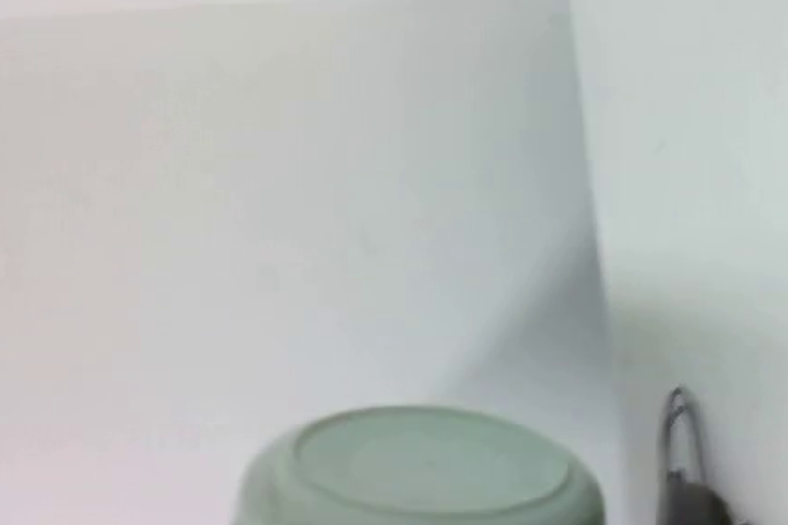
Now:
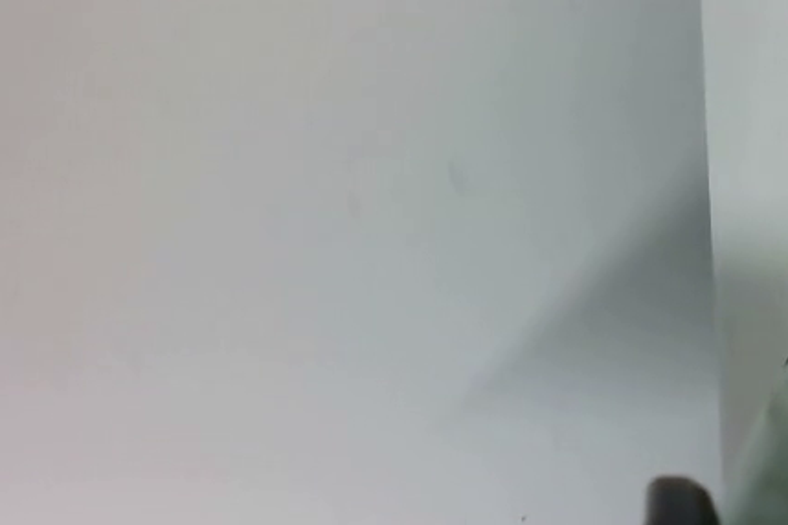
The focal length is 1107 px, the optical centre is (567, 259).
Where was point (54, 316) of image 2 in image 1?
out of view
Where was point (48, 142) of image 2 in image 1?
out of view
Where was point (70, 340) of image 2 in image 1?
out of view
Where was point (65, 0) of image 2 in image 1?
out of view
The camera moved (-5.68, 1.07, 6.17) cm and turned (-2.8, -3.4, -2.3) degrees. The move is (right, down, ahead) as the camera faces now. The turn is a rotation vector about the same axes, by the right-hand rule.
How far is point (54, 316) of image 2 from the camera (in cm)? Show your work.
Match in image 1: out of view, so can't triangulate
Estimated depth ≈ 88.1 cm
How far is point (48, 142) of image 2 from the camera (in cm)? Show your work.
Match in image 1: out of view, so can't triangulate
Estimated depth ≈ 87.8 cm
